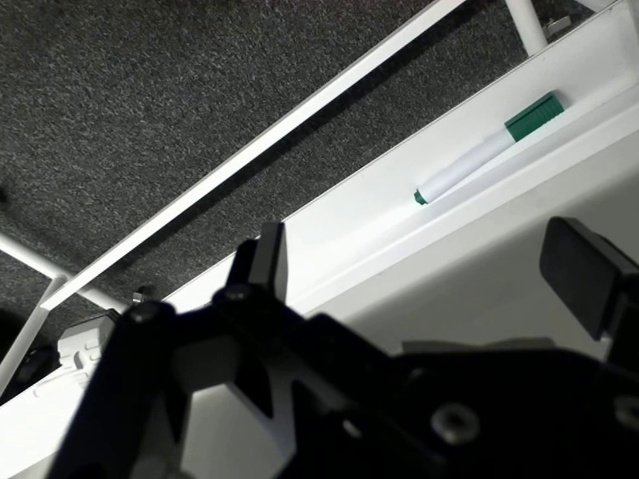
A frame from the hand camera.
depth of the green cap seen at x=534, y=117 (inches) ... 13.8
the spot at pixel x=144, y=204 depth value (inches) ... 48.4
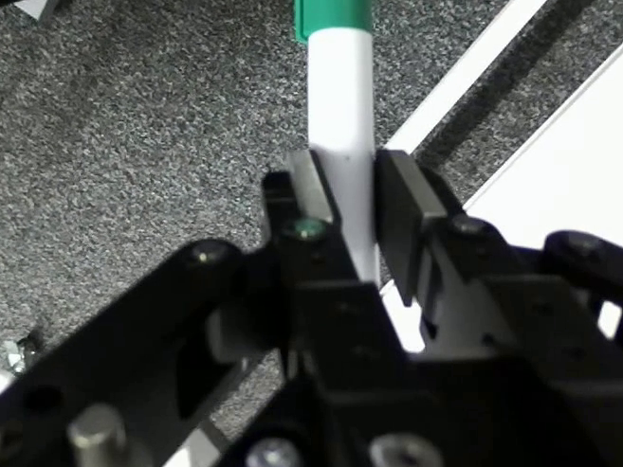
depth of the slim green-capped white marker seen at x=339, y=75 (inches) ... 6.6
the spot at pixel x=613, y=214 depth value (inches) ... 12.0
